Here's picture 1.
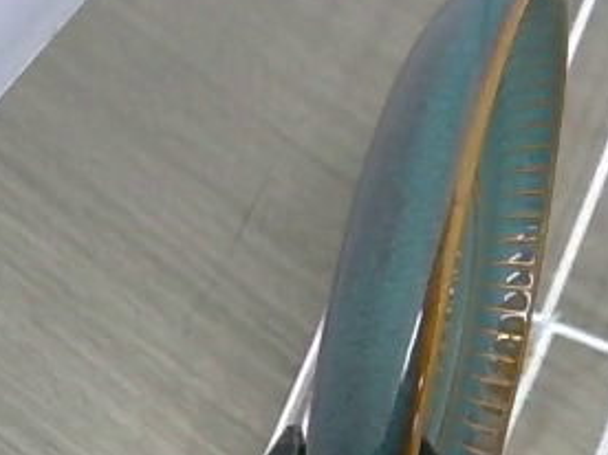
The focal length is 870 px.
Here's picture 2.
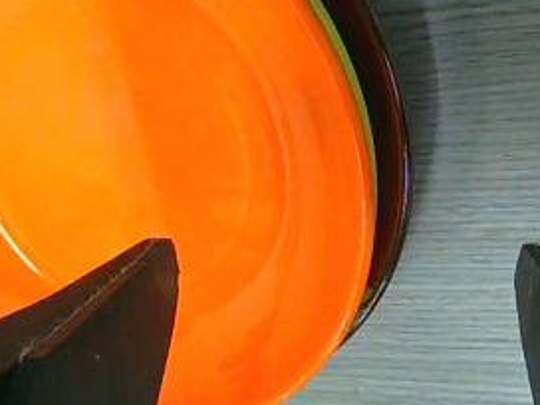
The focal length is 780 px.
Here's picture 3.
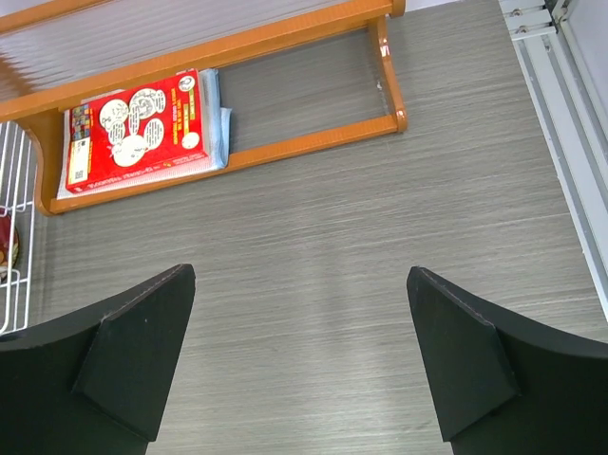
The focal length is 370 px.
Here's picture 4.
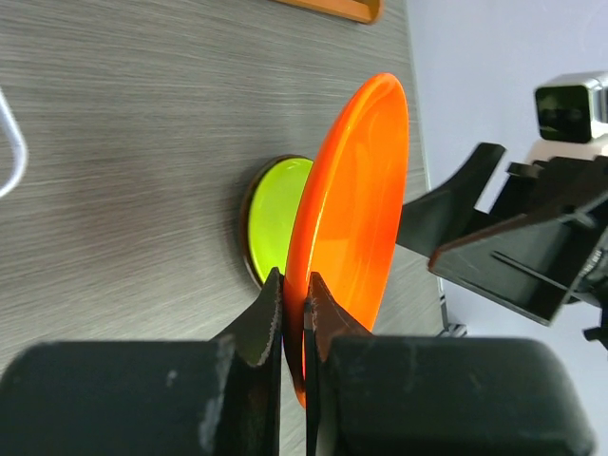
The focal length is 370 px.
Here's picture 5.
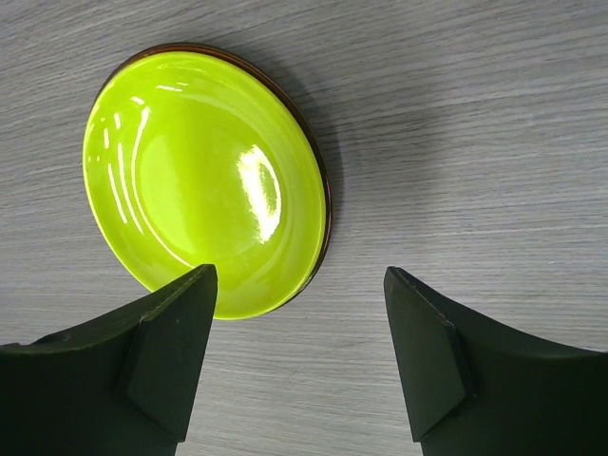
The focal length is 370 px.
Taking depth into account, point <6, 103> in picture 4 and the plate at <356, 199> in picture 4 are 21.9cm apart.
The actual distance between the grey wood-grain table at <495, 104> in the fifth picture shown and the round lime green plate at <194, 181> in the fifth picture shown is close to 16.0cm.
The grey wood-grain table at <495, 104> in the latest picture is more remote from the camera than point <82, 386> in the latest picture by 10.4cm.
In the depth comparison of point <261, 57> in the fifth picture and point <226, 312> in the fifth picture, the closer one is point <261, 57> in the fifth picture.
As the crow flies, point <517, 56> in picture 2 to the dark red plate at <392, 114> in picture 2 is 3.1cm.
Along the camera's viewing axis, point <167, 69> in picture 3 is 35.7cm out.
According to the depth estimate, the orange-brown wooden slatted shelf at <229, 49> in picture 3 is 35.2cm from the camera.
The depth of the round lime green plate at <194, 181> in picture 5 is 21.6cm.
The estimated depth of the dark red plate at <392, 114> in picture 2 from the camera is 16.6cm.
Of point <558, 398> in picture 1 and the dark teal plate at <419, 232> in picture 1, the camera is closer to the dark teal plate at <419, 232> in picture 1.
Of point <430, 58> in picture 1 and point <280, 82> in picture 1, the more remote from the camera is point <280, 82> in picture 1.
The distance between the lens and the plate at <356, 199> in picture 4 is 21.2cm.
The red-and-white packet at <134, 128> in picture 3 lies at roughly 48.7cm from the camera.
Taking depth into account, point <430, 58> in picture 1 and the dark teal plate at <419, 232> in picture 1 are 2.7cm apart.
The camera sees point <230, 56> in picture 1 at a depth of 37.7cm.
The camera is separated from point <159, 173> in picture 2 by 20.3cm.
